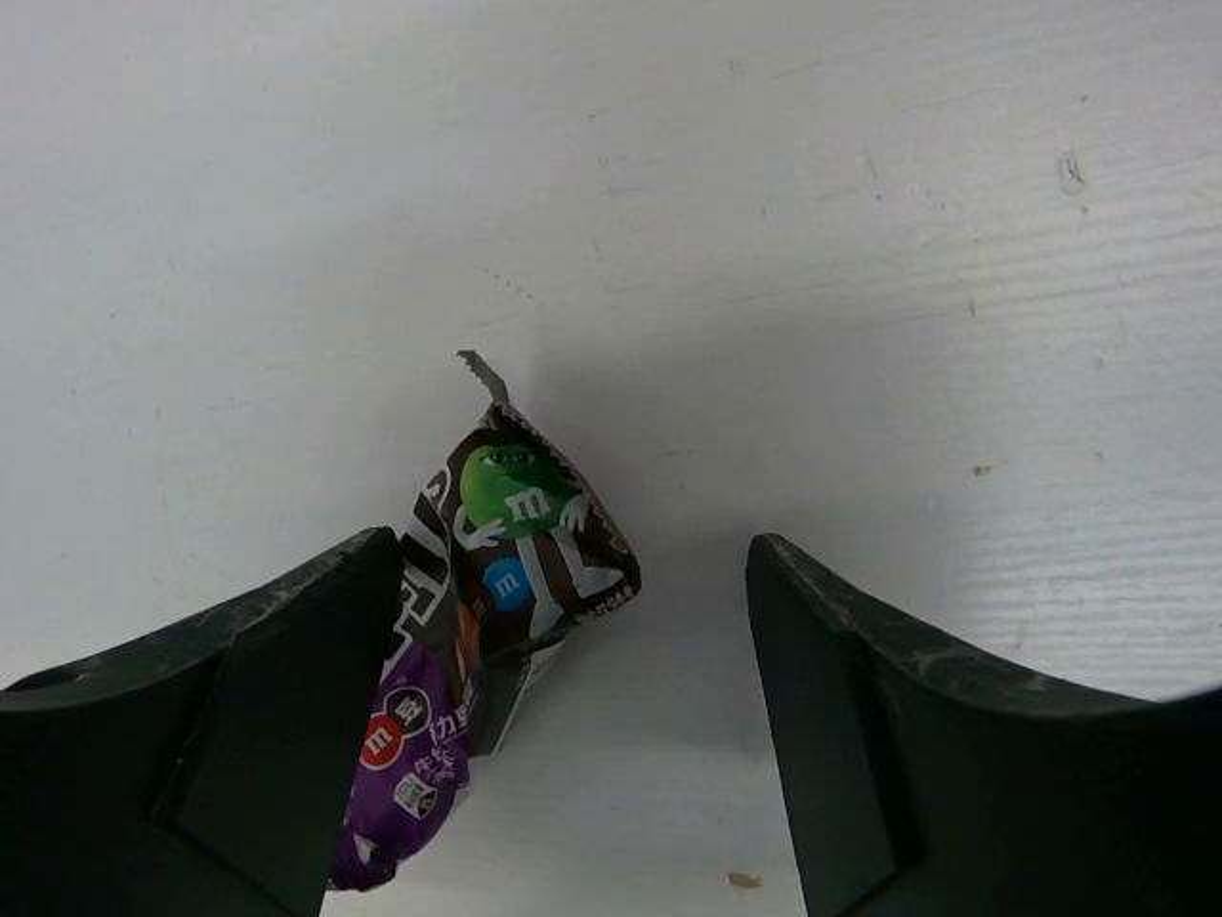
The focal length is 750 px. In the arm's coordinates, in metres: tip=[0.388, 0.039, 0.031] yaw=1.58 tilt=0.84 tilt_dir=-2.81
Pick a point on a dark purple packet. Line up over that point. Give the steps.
Dark purple packet: pixel (516, 535)
Going straight down, the gripper lands at: (569, 550)
Gap right in the image ≈ -0.003 m
Gap up in the image ≈ 0.005 m
Image right, in the arm's axes = (cos(yaw), sin(yaw)) = (cos(1.58), sin(1.58)) = (-0.009, 1.000)
Image up, in the arm's axes = (-sin(yaw), cos(yaw)) = (-1.000, -0.009)
Move = gap right × image right + gap up × image up = -0.003 × (-0.009, 1.000) + 0.005 × (-1.000, -0.009) = (-0.005, -0.003) m
Target = tip + move = (0.388, 0.039) + (-0.005, -0.003) = (0.383, 0.036) m
Distance to move = √((-0.005)² + (-0.003)²) = 0.006 m
Lined up before the move (within 0.02 m)? 0.006 < 0.02, so yes
